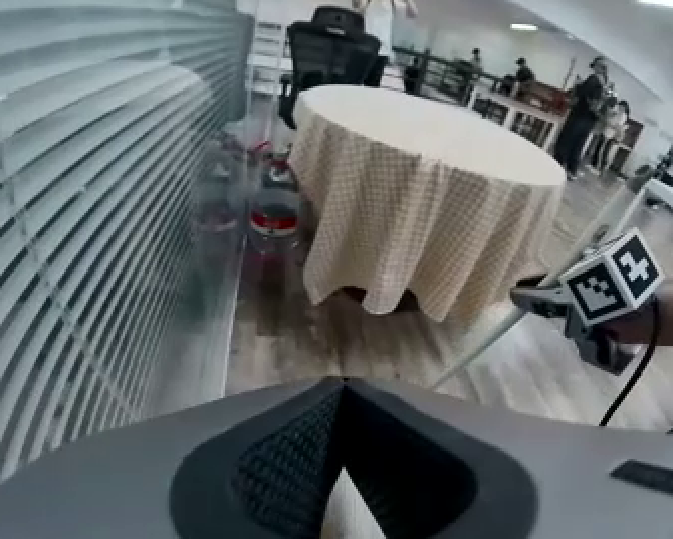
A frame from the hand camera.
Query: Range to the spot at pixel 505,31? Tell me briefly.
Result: Around 3.47 meters.
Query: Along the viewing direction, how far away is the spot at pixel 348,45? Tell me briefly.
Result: The depth is 1.40 meters.
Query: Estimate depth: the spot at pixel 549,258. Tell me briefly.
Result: It's roughly 1.90 meters from the lens.
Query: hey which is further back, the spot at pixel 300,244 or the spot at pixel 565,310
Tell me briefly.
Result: Looks like the spot at pixel 300,244.
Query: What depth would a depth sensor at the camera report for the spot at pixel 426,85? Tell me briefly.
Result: About 4.16 meters.
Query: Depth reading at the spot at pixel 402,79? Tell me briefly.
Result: Approximately 4.03 meters.
